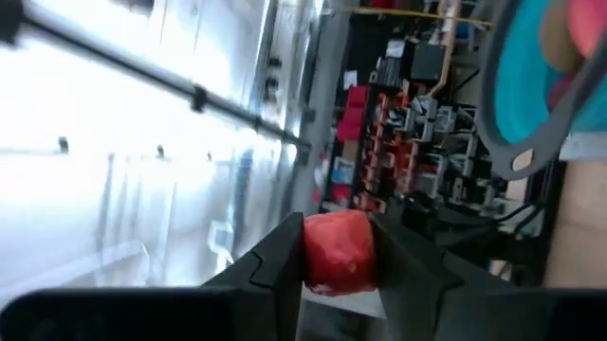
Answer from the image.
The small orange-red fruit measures 2.0 centimetres across.
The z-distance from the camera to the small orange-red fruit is 8.6 centimetres.
